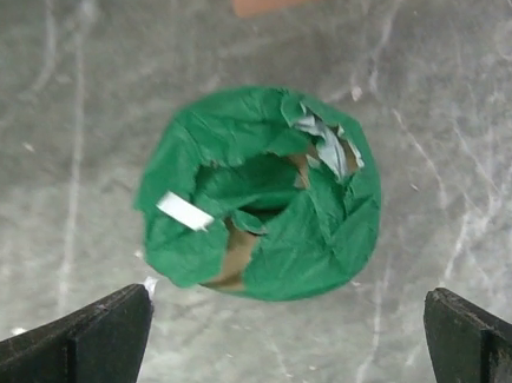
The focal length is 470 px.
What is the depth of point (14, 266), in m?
0.32
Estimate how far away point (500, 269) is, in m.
0.36
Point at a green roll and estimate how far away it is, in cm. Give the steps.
Pixel: (257, 199)
Edge pixels: (144, 174), (378, 210)
Apparent span = sqrt((378 - 144)^2 + (210 - 174)^2) = 237 px
Physical span ≈ 11.1 cm
Distance from the camera = focal length * physical span / apparent span = 470 * 11.1 / 237 = 22.0 cm
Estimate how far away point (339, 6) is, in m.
0.35
